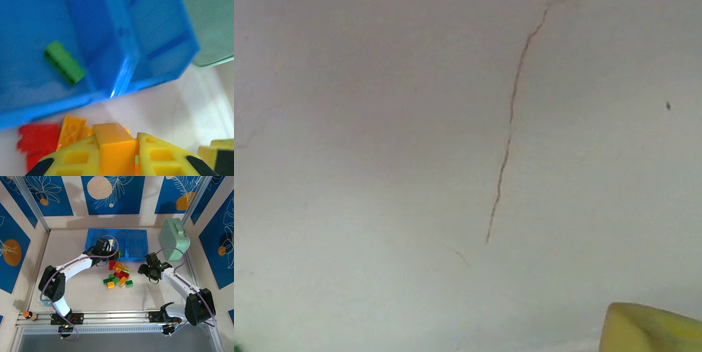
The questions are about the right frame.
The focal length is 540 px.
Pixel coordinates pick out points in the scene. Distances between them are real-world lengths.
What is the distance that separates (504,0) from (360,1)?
0.044m

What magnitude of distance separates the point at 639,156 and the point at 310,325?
12.0 centimetres

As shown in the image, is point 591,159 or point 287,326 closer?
point 591,159

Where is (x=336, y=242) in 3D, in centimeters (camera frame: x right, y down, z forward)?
(-4.4, 2.2, 17.6)

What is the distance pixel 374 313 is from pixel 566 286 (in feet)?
0.205

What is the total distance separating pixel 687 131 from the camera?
0.157 m

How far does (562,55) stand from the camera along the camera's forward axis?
15.6cm

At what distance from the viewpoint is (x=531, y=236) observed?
0.550 ft

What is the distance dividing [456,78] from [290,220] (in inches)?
2.90

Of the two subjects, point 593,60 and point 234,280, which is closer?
point 593,60

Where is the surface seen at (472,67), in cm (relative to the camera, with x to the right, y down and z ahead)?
(0.1, -3.2, 16.0)

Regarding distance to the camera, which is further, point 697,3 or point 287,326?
point 287,326

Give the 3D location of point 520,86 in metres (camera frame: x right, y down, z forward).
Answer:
(0.015, -0.026, 0.159)

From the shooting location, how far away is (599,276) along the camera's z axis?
16.7 cm

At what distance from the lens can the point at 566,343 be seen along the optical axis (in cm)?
17.2

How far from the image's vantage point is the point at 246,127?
17.2cm

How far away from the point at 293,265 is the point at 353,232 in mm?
26

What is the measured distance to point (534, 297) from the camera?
17.1 cm

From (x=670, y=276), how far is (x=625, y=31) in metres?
0.071

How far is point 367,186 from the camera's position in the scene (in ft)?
0.561

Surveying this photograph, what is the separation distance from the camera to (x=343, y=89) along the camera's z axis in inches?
6.54
